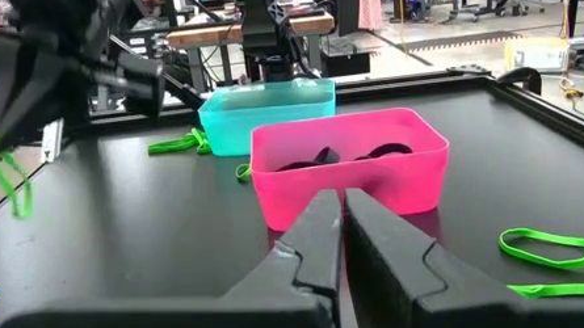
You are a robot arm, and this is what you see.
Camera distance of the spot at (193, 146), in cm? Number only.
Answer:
66.6
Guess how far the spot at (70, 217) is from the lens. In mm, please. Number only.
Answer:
508
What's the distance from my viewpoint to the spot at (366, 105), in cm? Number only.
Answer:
77.7
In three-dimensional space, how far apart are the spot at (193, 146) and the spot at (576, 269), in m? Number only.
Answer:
0.514
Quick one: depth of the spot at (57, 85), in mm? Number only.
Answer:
299
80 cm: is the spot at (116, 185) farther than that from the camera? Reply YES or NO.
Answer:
NO
